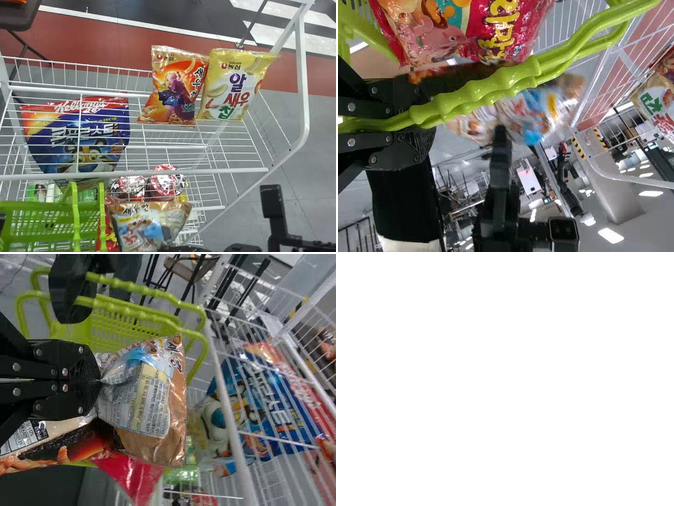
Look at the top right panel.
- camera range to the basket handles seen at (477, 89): 12.4 cm
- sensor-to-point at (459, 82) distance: 20.3 cm
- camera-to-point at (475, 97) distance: 12.5 cm
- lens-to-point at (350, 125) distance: 11.6 cm
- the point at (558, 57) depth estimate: 13.3 cm
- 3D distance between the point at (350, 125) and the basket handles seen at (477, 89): 7.5 cm
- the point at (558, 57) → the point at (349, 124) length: 13.1 cm
